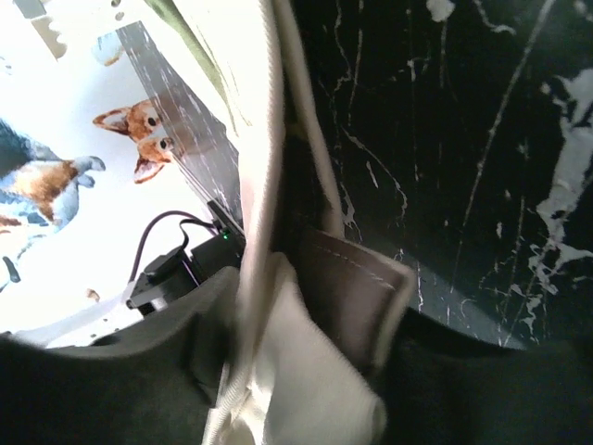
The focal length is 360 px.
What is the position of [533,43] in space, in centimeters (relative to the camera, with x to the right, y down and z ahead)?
(4.4, -3.4, 6.6)

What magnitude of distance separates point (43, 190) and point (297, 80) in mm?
692

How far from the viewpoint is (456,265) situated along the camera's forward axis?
0.121 meters

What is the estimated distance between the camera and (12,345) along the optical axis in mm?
34

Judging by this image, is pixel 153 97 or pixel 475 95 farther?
pixel 153 97

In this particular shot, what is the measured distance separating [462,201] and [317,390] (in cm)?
6.5

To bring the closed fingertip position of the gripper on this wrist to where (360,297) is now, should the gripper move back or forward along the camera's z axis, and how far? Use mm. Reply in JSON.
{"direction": "back", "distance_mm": 60}

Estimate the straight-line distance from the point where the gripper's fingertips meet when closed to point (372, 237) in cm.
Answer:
4.2

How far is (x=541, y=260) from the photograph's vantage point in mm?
89

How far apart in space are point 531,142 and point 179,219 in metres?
0.774

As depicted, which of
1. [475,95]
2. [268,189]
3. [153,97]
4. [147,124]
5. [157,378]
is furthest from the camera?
[147,124]

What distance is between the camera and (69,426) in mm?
43

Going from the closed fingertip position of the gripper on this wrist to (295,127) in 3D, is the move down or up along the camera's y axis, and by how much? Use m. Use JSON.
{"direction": "up", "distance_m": 0.052}

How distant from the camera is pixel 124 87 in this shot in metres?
0.631

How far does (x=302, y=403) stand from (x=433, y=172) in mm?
73

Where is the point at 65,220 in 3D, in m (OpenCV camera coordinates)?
(-0.435, -0.012, 0.675)

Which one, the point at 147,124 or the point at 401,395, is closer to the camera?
the point at 401,395

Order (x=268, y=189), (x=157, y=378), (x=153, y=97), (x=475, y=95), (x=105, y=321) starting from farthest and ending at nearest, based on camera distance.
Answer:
(x=153, y=97)
(x=105, y=321)
(x=268, y=189)
(x=475, y=95)
(x=157, y=378)

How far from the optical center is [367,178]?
141 millimetres

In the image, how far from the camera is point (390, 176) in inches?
4.99

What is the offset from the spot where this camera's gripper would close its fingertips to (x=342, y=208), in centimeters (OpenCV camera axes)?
(2.4, -2.8, 2.5)

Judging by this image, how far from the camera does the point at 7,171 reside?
59.4cm

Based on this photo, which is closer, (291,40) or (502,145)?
(502,145)

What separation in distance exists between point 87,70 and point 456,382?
71.3 cm

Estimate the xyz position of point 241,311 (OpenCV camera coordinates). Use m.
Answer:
(-0.016, 0.025, 0.107)

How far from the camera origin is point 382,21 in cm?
9.4

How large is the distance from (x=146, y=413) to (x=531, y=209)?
9.1 centimetres
